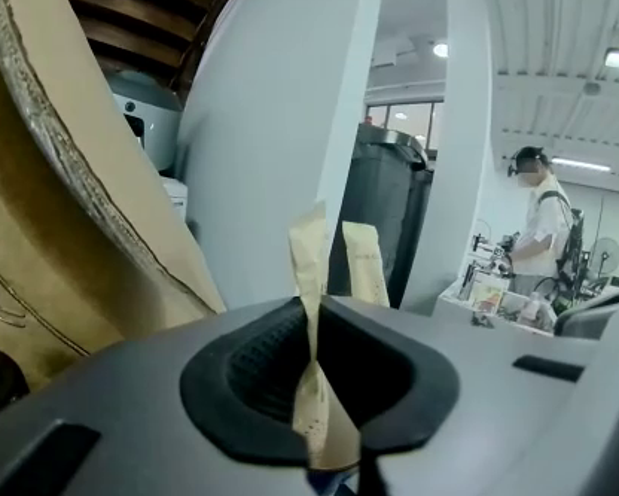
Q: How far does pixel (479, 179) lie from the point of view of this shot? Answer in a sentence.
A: Pixel (479, 179) sits 0.889 metres from the camera.
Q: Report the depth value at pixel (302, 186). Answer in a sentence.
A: The distance between the lens and pixel (302, 186) is 0.518 metres.
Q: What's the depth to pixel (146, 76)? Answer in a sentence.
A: From where the picture was taken, pixel (146, 76) is about 0.665 metres away.
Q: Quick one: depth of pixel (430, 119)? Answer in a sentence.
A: From the viewpoint of this photo, pixel (430, 119) is 5.168 metres away.
